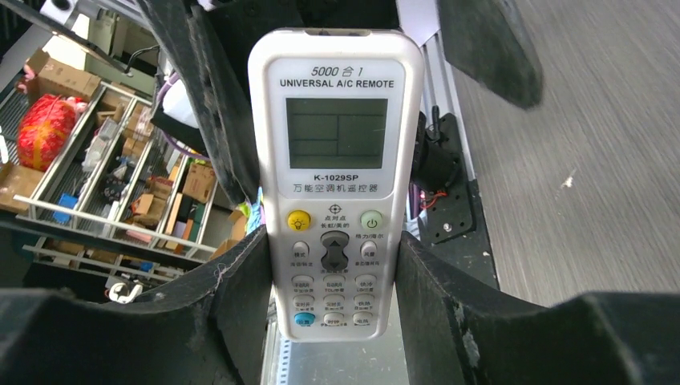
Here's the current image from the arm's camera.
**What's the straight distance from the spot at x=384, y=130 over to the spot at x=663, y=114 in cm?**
34.2 cm

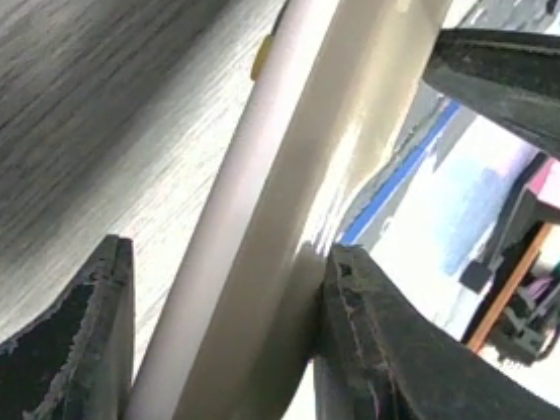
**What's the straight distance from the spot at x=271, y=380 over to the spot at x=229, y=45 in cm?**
6.9 cm

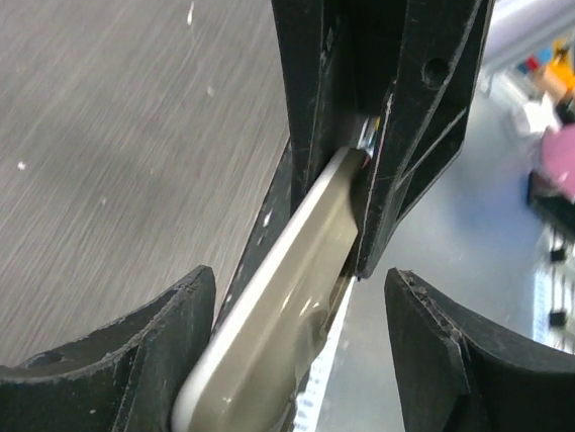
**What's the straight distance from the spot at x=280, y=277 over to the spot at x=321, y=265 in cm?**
1.8 cm

